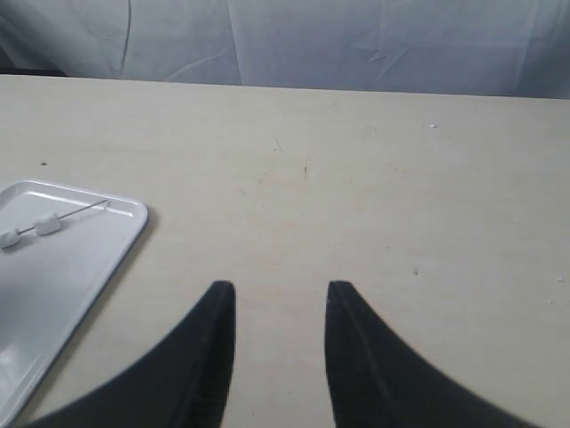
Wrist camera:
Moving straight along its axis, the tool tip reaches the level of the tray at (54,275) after 0.286 metres.
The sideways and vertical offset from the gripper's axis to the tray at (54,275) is 0.224 metres left and 0.157 metres down.
